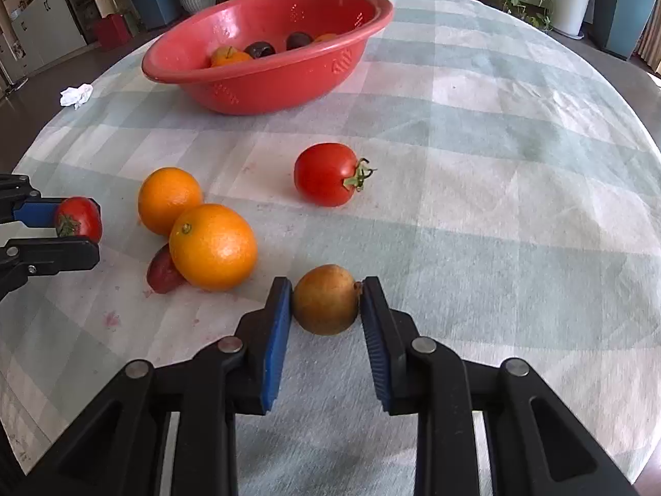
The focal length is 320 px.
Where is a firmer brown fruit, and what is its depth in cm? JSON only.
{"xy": [325, 301], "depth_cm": 10.9}
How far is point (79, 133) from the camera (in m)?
0.256
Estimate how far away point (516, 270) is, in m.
0.125
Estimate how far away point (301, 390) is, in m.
0.109
